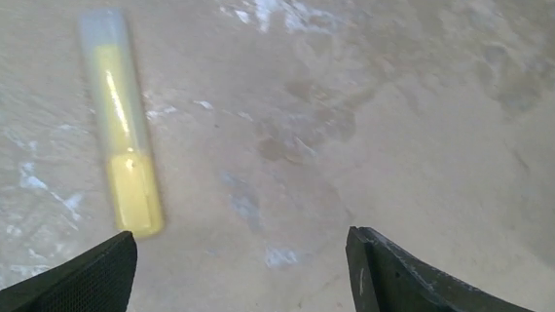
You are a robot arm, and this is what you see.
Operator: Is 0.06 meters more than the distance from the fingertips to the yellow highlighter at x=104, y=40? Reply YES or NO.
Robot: NO
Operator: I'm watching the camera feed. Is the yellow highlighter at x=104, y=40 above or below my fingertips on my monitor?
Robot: above
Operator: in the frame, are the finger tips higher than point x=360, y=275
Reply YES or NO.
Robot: YES
